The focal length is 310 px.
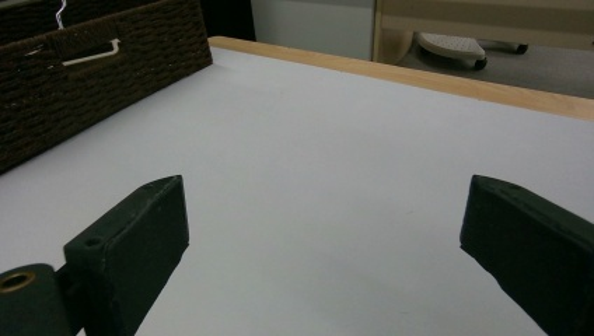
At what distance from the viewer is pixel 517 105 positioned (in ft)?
1.315

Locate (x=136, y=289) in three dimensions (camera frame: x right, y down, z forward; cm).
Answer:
(-3.6, 2.7, 6.8)

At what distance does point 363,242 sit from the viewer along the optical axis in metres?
0.249

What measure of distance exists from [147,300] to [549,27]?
4.934 feet

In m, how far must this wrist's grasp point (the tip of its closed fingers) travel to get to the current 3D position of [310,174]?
0.203

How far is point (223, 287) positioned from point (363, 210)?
13.4 centimetres

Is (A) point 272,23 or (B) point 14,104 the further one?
(A) point 272,23

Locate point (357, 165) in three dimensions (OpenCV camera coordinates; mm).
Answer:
(64, -2, 318)

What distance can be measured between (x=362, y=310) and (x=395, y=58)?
70.34 inches

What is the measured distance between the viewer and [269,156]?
1.126 ft

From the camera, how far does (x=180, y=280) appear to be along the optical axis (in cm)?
23.8

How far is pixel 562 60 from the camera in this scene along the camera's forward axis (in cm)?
165.3

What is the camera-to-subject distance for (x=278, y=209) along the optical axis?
28.5 centimetres

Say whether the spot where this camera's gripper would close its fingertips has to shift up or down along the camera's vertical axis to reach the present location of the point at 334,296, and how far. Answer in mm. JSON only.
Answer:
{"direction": "down", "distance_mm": 86}

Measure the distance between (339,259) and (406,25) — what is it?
1425 mm

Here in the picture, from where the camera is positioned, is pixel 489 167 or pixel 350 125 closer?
pixel 489 167

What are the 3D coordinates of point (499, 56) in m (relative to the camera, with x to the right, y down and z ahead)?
(1.183, -0.648, 1.761)

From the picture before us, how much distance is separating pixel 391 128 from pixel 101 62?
389 mm

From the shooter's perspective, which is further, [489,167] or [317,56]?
[317,56]

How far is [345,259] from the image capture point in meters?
0.240

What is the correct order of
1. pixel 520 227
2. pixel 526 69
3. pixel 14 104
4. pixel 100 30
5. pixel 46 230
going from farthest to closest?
1. pixel 526 69
2. pixel 100 30
3. pixel 14 104
4. pixel 46 230
5. pixel 520 227

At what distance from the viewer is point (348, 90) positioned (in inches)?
17.20

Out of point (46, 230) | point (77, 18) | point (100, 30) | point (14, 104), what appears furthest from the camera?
point (77, 18)

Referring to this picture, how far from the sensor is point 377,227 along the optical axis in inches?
10.19

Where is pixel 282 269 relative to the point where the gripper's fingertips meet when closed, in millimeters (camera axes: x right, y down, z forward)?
(-20, 73, 126)

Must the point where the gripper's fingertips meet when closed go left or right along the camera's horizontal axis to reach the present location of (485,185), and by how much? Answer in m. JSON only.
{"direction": "right", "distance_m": 0.044}

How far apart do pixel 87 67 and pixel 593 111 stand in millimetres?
646
